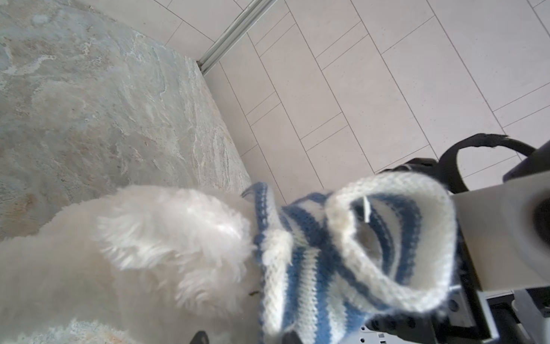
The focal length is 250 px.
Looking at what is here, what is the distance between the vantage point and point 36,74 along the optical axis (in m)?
0.341

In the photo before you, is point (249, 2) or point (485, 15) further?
point (249, 2)

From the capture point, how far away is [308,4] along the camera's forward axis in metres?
0.749

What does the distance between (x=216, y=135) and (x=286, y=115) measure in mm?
221

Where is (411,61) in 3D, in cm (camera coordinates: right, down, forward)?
(31.7, -23.8, 66.8)

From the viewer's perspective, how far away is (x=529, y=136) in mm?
597

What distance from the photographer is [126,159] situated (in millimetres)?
404

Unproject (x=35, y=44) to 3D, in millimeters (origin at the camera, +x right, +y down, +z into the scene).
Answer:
(-368, -184, 362)

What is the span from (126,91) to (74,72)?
0.092 m

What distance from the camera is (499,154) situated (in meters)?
0.614

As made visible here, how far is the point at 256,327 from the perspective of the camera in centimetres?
9.7

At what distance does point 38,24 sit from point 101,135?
0.195 m

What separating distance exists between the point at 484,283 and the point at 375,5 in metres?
0.709

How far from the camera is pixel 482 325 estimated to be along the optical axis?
0.141 metres

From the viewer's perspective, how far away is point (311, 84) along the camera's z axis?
753mm

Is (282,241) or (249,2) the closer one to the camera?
(282,241)

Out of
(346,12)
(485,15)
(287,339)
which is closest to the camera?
(287,339)
